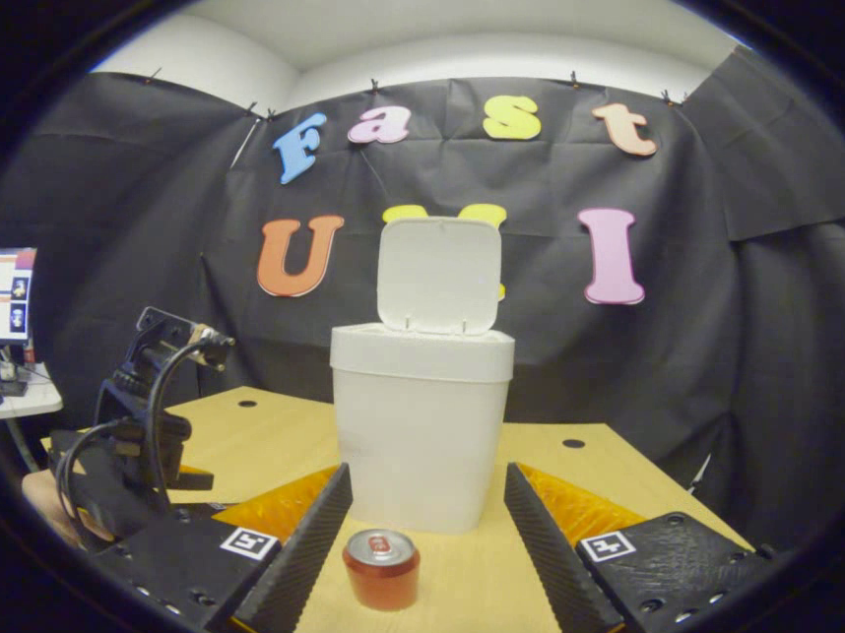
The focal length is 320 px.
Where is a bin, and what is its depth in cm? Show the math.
Pixel: (422, 441)
Opposite edges: (332, 368), (511, 379)
Apparent span = sqrt((511 - 332)**2 + (379 - 368)**2) = 179 px
Physical span ~ 18.6 cm
Distance = focal length * physical span / apparent span = 320 * 18.6 / 179 = 33.3 cm
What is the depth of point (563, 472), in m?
0.518
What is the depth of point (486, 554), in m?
0.297
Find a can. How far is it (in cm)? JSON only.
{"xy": [380, 567], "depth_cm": 17.6}
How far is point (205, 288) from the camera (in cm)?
93.3
